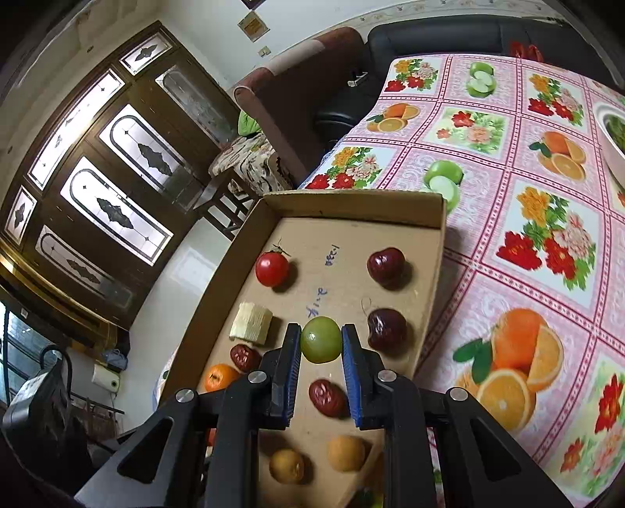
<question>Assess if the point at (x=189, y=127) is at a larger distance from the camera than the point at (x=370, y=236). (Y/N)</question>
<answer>Y</answer>
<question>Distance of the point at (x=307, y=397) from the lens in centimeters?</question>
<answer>16.4 cm</answer>
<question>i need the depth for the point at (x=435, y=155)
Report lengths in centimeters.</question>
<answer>22.5 cm</answer>
